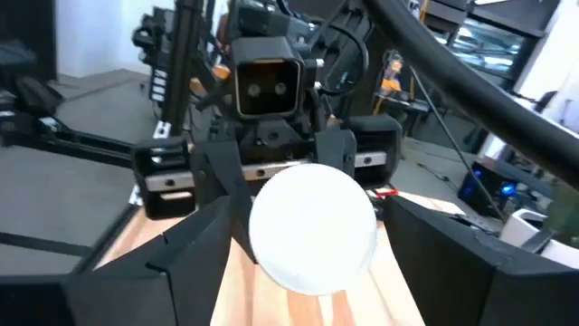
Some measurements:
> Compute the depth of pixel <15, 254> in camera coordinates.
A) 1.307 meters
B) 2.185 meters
A)
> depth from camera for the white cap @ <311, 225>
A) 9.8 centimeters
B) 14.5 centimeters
A)
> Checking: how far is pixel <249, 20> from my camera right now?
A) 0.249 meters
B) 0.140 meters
A)
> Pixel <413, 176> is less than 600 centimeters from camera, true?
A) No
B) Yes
B)
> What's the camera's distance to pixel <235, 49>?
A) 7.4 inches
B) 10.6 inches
A)
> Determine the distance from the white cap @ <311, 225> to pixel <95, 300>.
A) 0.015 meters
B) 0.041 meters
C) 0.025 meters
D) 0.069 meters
D)
